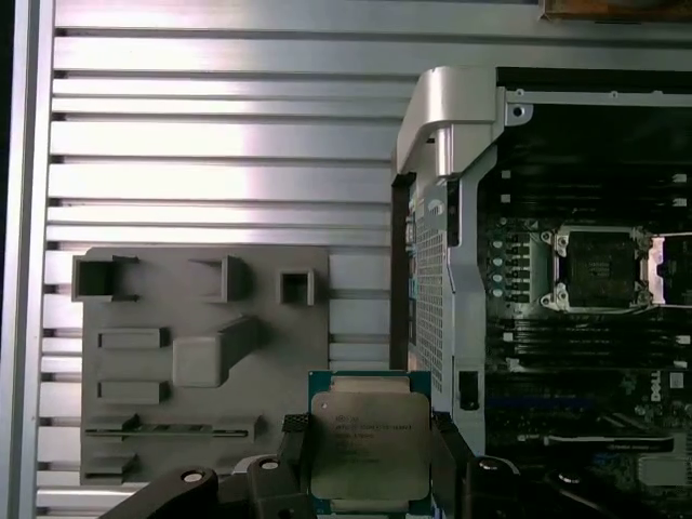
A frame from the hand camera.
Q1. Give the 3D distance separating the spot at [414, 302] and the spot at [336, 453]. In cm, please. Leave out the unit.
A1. 20.1

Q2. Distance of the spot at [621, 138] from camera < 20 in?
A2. Yep

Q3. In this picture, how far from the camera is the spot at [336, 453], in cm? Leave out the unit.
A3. 15.1

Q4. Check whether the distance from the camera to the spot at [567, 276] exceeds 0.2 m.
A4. Yep

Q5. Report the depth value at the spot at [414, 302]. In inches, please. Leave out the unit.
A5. 13.4

